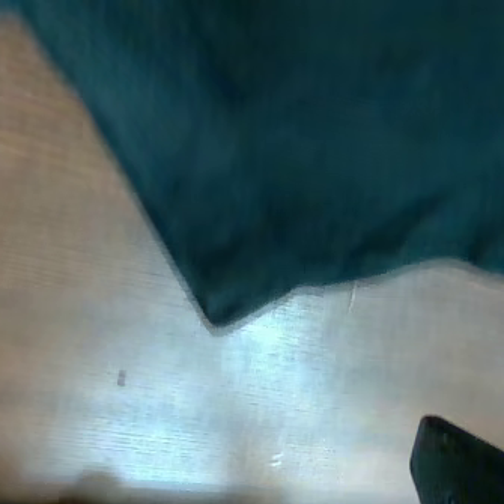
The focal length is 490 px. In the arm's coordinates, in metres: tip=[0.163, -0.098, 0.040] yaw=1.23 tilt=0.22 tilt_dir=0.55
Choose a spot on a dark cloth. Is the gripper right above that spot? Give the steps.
Dark cloth: at (354, 137)
Where the gripper would land: (146, 286)
Offset right in the image ~ 0.052 m
Offset up in the image ~ 0.042 m
Image right, in the arm's axes = (cos(yaw), sin(yaw)) = (cos(1.23), sin(1.23)) = (0.334, 0.942)
Image up, in the arm's axes = (-sin(yaw), cos(yaw)) = (-0.942, 0.334)
Move = offset right * image right + offset up * image up = 0.052 * (0.334, 0.942) + 0.042 * (-0.942, 0.334) = (-0.022, 0.063) m
New position = tip + move = (0.163, -0.098) + (-0.022, 0.063) = (0.141, -0.035) m
Length of the move = sqrt((-0.022)**2 + 0.063**2) = 0.067 m
Lined up (within 0.02 m)? 0.067 >= 0.02, so no
